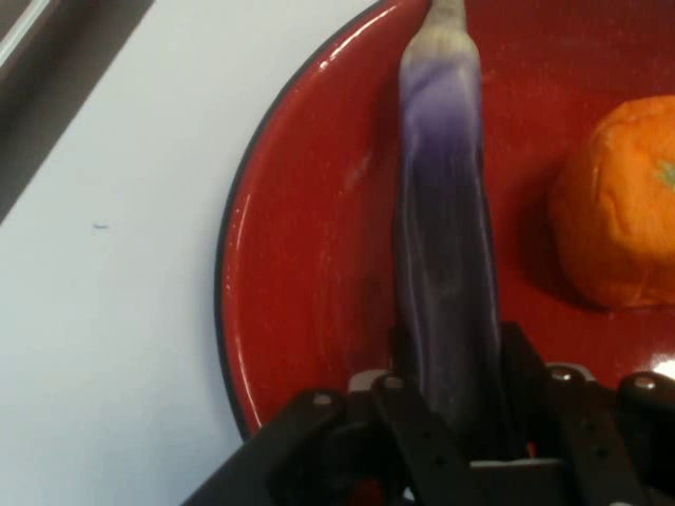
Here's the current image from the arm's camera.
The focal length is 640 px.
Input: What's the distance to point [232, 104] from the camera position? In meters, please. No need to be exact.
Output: 0.27 m.
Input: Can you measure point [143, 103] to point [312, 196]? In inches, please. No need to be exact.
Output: 4 in.
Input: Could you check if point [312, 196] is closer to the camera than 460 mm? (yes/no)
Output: Yes.
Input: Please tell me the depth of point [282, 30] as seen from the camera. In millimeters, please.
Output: 279 mm.
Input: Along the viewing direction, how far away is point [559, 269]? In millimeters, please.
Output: 232 mm.
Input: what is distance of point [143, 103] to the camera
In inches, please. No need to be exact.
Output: 11 in.
